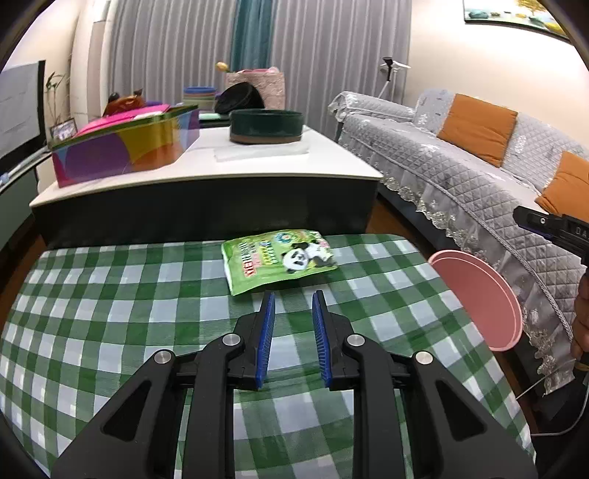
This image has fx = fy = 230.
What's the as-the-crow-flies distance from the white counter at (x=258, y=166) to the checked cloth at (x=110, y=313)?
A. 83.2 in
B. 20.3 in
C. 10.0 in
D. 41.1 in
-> C
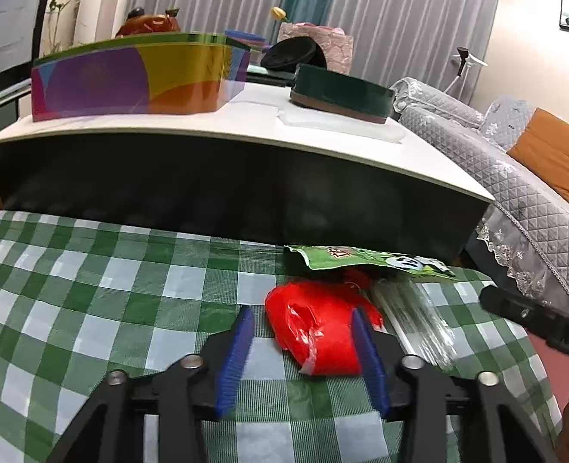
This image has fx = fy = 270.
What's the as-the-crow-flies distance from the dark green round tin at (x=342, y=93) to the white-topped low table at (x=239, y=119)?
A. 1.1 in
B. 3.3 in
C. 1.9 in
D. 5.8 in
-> D
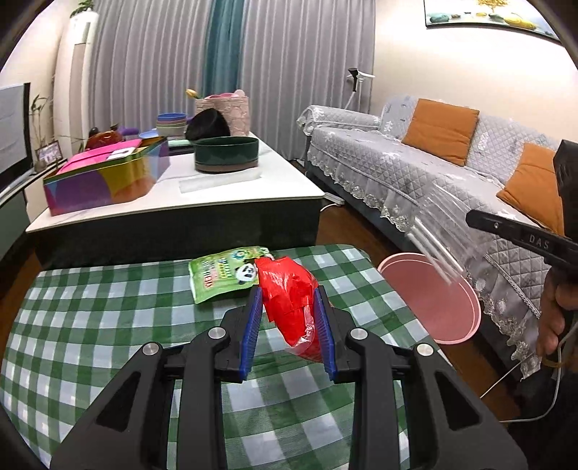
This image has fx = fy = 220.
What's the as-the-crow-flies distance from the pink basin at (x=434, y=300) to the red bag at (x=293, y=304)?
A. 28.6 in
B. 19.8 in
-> B
